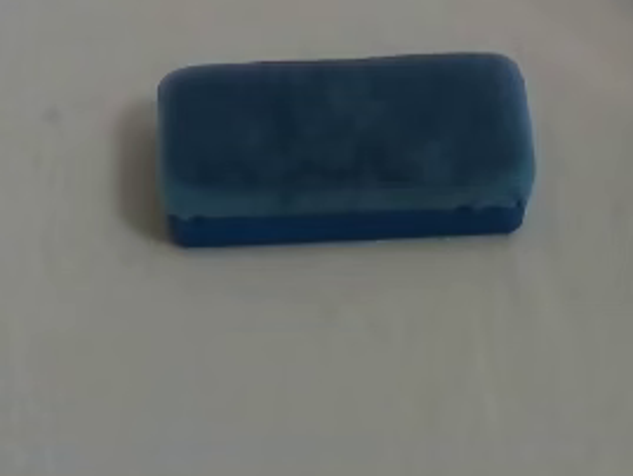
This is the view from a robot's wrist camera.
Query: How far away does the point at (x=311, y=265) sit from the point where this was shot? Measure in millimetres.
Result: 442
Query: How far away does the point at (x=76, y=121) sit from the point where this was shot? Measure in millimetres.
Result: 477
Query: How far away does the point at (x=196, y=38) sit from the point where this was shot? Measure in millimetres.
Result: 498
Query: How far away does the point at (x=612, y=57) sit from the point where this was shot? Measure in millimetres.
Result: 491
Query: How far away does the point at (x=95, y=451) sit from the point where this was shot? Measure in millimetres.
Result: 406
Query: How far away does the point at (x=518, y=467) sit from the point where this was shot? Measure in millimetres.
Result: 399
